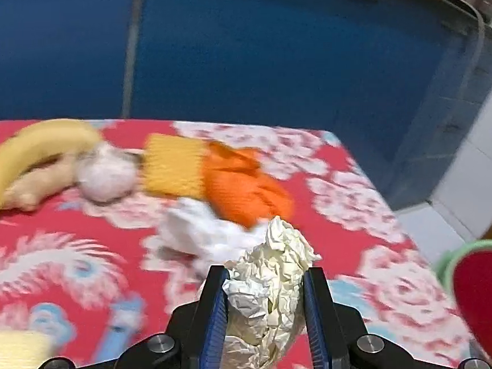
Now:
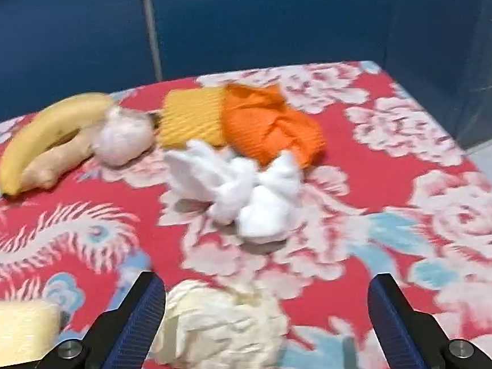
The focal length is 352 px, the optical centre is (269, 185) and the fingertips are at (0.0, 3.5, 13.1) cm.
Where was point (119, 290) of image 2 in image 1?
[111, 329]
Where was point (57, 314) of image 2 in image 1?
[49, 345]
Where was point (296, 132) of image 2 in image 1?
[273, 202]
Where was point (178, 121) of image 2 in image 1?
[163, 169]
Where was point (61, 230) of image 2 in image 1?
[44, 258]
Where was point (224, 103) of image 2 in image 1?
[206, 160]
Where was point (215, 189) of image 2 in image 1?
[206, 248]
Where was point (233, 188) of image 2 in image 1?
[223, 249]
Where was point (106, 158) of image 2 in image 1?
[92, 193]
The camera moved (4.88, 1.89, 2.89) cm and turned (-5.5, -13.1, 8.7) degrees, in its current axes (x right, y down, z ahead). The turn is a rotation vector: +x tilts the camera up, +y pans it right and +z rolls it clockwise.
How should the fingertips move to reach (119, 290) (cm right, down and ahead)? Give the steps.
Same point in image 1: (111, 329)
Lens distortion: large, but it mostly cancels out here
Without the rotation = (111, 329) rotated by (5.5, 13.1, -8.7) degrees = (222, 297)
Disparity in x = 222 - 119 = 103 px
Pixels from centre = 222 - 269 = -47 px
Depth = (focal length × move right - pixels from centre × move ahead) / disparity = (352 × 4.88 - (-47) × 2.89) / 103 = (1717.76 - (-135.83)) / 103 = 1853.59 / 103 = 18.0 cm
Right of the camera ≈ -8.5 cm
Down from the camera ≈ 6.0 cm
Offset = (right, down, depth) - fingertips = (-8.5, 6.0, 18.0) - (0.0, 3.5, 13.1) = (-8.5, 2.5, 4.9) cm
Would the fingertips close on that exact spot? no
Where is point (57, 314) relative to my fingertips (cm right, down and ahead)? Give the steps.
Same point in image 1: (49, 345)
Lens distortion: large, but it mostly cancels out here
Without the rotation = (49, 345) rotated by (5.5, 13.1, -8.7) degrees = (174, 314)
Disparity in x = 174 - 57 = 117 px
Pixels from centre = 174 - 269 = -95 px
Depth = (focal length × move right - pixels from centre × move ahead) / disparity = (352 × 4.88 - (-95) × 2.89) / 117 = (1717.76 - (-274.55)) / 117 = 1992.31 / 117 = 17.0 cm
Right of the camera ≈ -12.5 cm
Down from the camera ≈ 7.6 cm
Offset = (right, down, depth) - fingertips = (-12.5, 7.6, 17.0) - (0.0, 3.5, 13.1) = (-12.5, 4.1, 3.9) cm
Would the fingertips close on that exact spot? no
